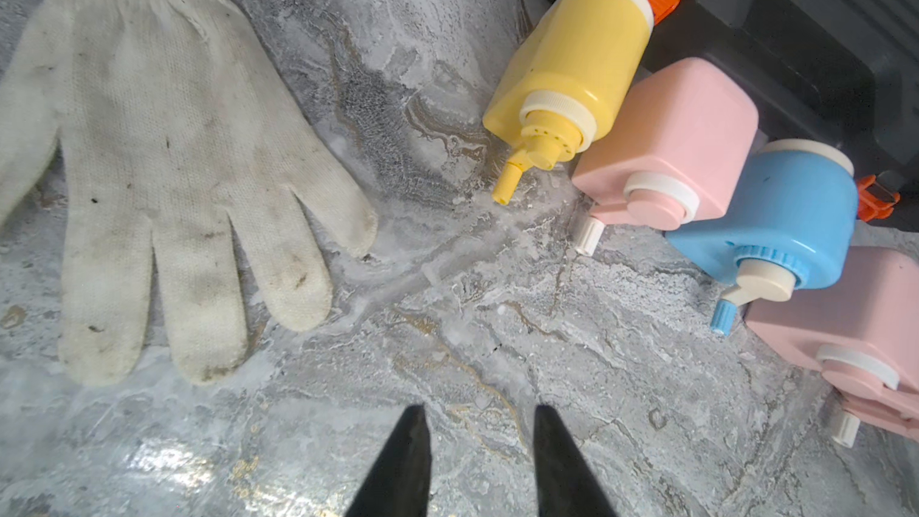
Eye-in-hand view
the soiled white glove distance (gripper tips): 187 millimetres
